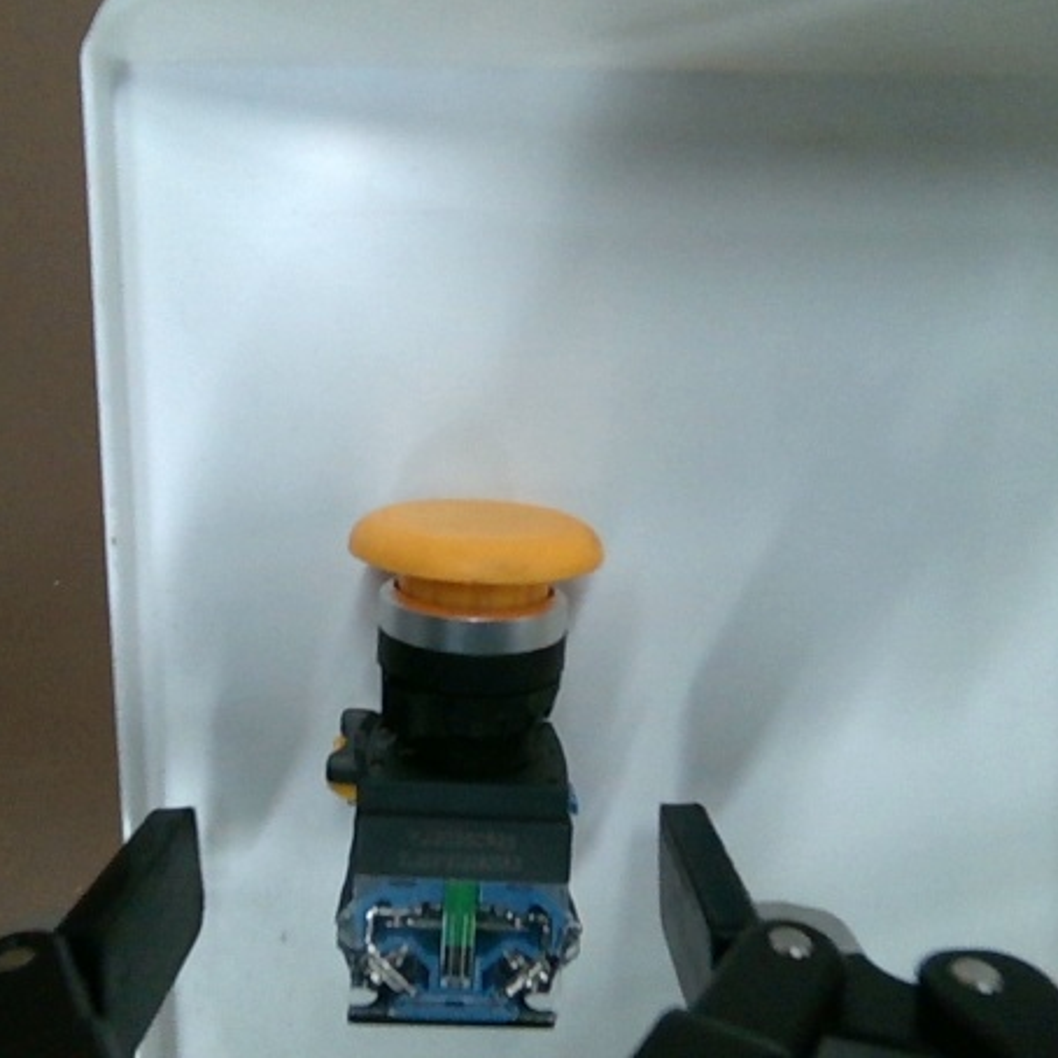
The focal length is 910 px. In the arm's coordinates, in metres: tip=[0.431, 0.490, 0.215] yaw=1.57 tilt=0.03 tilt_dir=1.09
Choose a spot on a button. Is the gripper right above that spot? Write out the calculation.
Button: pixel (462, 760)
Where the gripper would land: (428, 830)
Gap right in the image ≈ 0.007 m
Gap up in the image ≈ 0.015 m
Image right, in the arm's axes = (cos(yaw), sin(yaw)) = (cos(1.57), sin(1.57)) = (0.001, 1.000)
Image up, in the arm's axes = (-sin(yaw), cos(yaw)) = (-1.000, 0.001)
Move = gap right × image right + gap up × image up = 0.007 × (0.001, 1.000) + 0.015 × (-1.000, 0.001) = (-0.015, 0.007) m
Target = tip + move = (0.431, 0.490) + (-0.015, 0.007) = (0.416, 0.497) m
Distance to move = √((-0.015)² + 0.007²) = 0.017 m
Lined up (within 0.02 m)? 0.017 < 0.02, so yes
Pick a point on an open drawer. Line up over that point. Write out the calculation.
Open drawer: pixel (854, 290)
Where the gripper would land: (428, 830)
Gap right in the image ≈ 0.084 m
Gap up in the image ≈ 0.098 m
Image right, in the arm's axes = (cos(yaw), sin(yaw)) = (cos(1.57), sin(1.57)) = (0.001, 1.000)
Image up, in the arm's axes = (-sin(yaw), cos(yaw)) = (-1.000, 0.001)
Move = gap right × image right + gap up × image up = 0.084 × (0.001, 1.000) + 0.098 × (-1.000, 0.001) = (-0.098, 0.084) m
Target = tip + move = (0.431, 0.490) + (-0.098, 0.084) = (0.333, 0.574) m
Distance to move = √((-0.098)² + 0.084²) = 0.129 m
Already lined up (within 0.02 m)? 0.129 ≥ 0.02, so no
